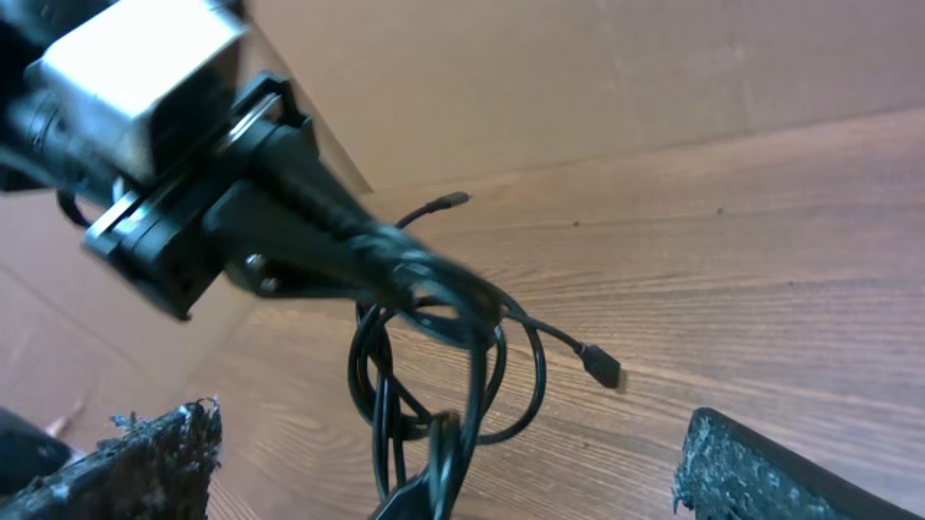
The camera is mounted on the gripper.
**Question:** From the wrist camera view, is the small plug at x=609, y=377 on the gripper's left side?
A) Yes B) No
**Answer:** B

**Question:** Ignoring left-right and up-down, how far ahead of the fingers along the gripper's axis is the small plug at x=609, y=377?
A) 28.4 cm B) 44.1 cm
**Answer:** A

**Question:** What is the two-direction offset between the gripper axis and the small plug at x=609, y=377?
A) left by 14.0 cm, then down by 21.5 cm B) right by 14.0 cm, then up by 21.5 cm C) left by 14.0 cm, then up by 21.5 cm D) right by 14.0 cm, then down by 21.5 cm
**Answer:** D

